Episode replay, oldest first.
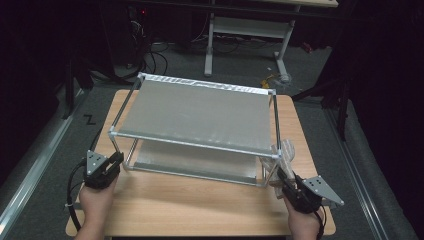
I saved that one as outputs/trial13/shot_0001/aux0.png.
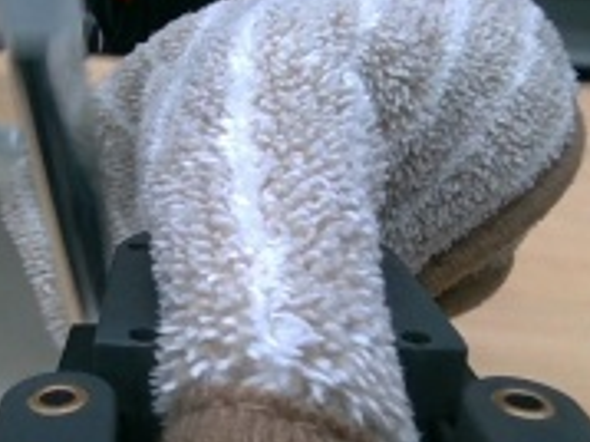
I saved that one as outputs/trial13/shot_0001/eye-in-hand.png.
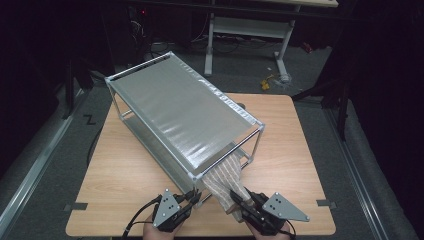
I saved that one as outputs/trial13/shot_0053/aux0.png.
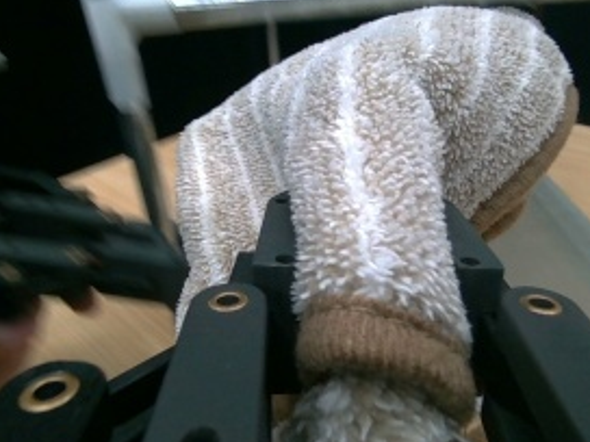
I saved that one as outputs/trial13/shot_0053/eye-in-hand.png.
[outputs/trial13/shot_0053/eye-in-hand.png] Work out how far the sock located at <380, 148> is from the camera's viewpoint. Estimated at 8.6 centimeters.
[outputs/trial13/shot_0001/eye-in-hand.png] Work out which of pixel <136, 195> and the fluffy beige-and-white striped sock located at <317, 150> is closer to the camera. Pretty sure it's the fluffy beige-and-white striped sock located at <317, 150>.
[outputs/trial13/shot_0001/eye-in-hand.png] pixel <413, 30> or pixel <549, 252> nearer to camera Pixel <413, 30> sits closer.
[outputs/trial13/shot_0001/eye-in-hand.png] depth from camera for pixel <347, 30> Pixel <347, 30> sits about 10.8 centimeters away.
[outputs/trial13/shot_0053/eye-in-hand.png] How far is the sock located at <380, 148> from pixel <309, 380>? That's roughly 4.2 centimeters.
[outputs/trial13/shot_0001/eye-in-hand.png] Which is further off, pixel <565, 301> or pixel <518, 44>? Pixel <565, 301> is the more distant one.
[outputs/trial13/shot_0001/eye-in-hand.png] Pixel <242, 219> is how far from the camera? Close to 8.3 centimeters.
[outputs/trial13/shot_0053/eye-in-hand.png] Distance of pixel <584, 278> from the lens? Roughly 30.8 centimeters.
